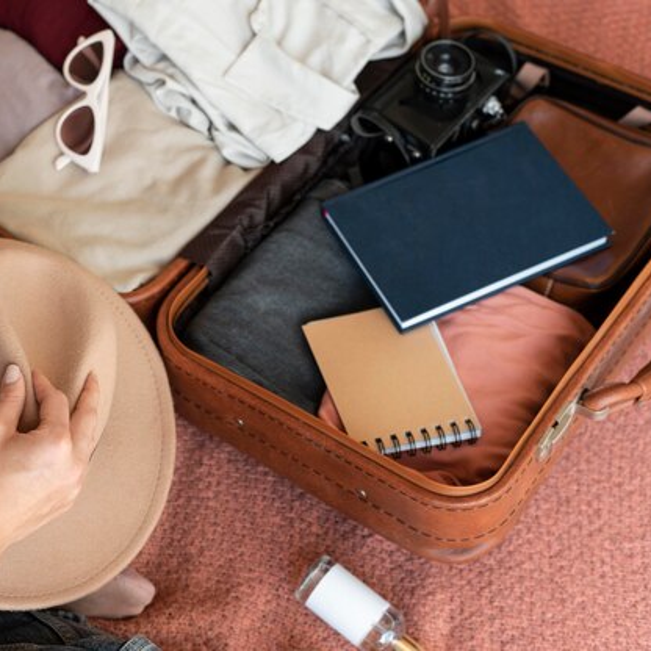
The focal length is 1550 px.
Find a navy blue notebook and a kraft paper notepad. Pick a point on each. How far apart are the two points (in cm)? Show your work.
Navy blue notebook: pixel (465, 224), depth ≈ 138.9 cm
Kraft paper notepad: pixel (392, 384), depth ≈ 133.8 cm
Gap in the image plane ≈ 15.9 cm
Depth gap = 138.9 - 133.8 = 5.1 cm
Distance = sqrt(gap in the image plane^2 + depth gap^2) = sqrt(15.9^2 + 5.1^2) = 16.7 cm
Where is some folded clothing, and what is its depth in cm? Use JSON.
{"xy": [119, 196], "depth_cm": 140.4}
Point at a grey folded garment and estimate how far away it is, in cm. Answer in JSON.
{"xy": [282, 304], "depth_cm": 138.4}
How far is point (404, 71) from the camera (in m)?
1.473
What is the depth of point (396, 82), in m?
1.466
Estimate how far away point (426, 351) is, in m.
1.346
